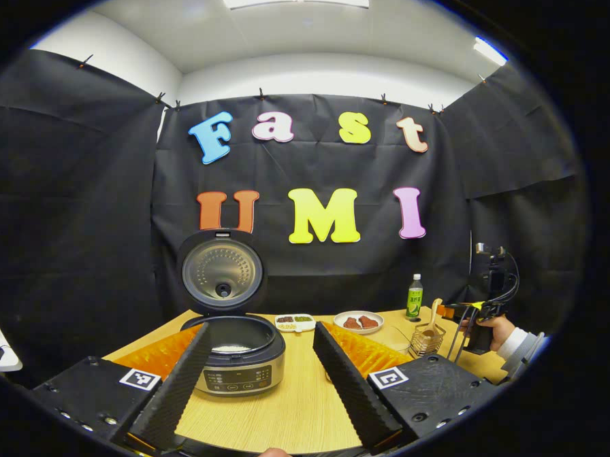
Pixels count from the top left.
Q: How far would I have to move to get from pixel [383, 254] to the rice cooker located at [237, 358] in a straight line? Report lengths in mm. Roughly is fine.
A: 855 millimetres.
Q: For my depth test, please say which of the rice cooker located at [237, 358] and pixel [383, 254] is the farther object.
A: Pixel [383, 254].
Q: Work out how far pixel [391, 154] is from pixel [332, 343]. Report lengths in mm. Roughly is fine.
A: 1173 millimetres.
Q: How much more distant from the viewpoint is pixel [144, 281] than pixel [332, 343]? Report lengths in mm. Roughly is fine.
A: 699 millimetres.
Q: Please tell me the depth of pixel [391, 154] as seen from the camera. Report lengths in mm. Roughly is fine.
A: 1054 millimetres.
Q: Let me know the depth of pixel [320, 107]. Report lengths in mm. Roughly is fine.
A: 1079 millimetres.
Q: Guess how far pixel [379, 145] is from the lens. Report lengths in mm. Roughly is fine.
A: 1078 millimetres.
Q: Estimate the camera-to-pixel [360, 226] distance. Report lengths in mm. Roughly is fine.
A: 1026 millimetres.
